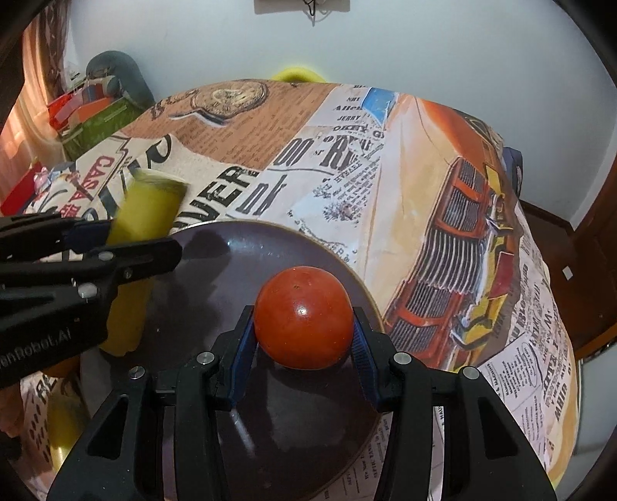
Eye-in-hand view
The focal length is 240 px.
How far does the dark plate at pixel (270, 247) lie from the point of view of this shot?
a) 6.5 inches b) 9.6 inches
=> a
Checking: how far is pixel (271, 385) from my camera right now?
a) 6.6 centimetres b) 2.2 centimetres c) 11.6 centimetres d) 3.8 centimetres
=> c
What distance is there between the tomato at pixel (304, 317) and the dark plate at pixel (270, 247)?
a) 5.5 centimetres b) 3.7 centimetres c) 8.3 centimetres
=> c
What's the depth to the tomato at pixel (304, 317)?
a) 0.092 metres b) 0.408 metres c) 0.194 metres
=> a
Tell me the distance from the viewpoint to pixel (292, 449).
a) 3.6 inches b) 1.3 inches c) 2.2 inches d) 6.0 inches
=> a
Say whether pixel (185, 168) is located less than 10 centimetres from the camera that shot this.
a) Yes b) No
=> b
